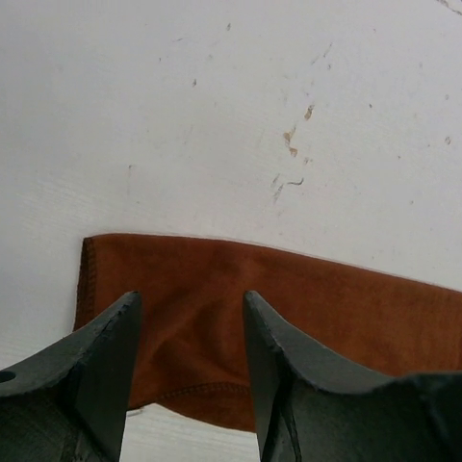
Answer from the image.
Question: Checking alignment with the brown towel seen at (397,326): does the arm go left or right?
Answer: Right.

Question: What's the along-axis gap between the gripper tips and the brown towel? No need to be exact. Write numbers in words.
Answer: Eight centimetres.

